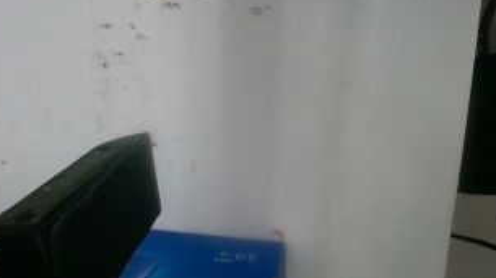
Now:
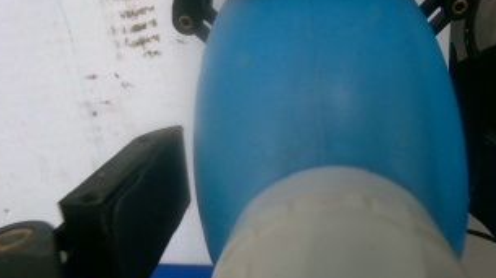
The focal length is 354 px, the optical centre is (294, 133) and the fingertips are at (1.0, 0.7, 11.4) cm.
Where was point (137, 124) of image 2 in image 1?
[148, 79]
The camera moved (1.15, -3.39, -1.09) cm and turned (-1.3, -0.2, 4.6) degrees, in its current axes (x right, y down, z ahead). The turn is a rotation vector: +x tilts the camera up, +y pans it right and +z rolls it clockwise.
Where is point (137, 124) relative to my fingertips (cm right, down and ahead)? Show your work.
In image 1: (148, 79)
Lens distortion: small
With the camera's turn undone = (148, 79) rotated by (1.3, 0.2, -4.6) degrees = (145, 83)
Shift in y = 83 - 124 = -41 px
Pixels from centre = 83 - 133 = -50 px
Depth = (focal length * move down - pixels from centre * move ahead) / shift = (354 * (-3.39) - (-50) * (-1.09)) / (-41) = (-1200.06 - 54.5) / (-41) = -1254.56 / (-41) = 30.6 cm
Right of the camera = (x - centre x) * depth / focal length = (137 - 294) * 30.6 / 354 = -13.6 cm
Down from the camera = (y - centre y) * depth / focal length = (124 - 133) * 30.6 / 354 = -0.8 cm
From the fingertips = (right, down, depth) - fingertips = (-13.6, -0.8, 30.6) - (1.0, 0.7, 11.4) = (-14.6, -1.5, 19.2) cm
Between the fingers? no
